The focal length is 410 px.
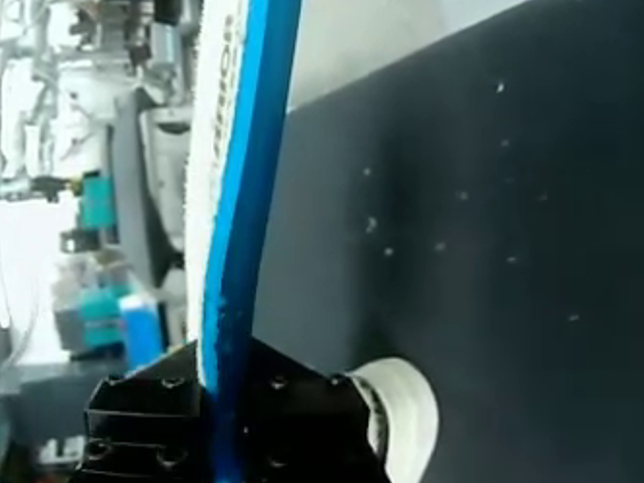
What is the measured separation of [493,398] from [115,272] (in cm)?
509.4

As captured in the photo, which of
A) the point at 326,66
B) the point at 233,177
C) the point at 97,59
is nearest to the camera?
the point at 233,177

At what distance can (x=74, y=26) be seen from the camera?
2.912m

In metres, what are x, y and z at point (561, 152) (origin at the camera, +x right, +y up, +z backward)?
(0.117, 0.037, -0.169)

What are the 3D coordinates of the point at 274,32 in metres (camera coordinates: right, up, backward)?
(-0.007, 0.036, -0.064)

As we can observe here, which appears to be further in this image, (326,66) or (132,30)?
(132,30)

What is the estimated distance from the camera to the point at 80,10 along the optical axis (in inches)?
113.30

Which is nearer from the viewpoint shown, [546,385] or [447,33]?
[546,385]

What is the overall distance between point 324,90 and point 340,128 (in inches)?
50.95

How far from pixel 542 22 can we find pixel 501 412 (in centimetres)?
20.7

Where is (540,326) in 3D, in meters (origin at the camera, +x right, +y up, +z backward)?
(0.117, -0.046, -0.191)

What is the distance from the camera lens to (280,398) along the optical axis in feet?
0.284

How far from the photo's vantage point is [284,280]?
1.420ft

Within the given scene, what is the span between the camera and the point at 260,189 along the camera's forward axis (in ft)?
0.243

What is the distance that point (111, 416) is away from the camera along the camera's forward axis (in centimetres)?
7.1

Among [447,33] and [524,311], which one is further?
[447,33]

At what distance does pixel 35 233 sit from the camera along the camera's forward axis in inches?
153.31

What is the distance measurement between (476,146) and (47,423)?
6.773 feet

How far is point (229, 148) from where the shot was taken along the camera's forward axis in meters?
0.070

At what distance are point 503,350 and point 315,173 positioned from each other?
8.57 inches

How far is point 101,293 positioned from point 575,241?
2133 mm

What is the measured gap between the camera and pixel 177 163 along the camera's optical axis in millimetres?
1343

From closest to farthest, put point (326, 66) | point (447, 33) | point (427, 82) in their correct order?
point (427, 82) < point (447, 33) < point (326, 66)
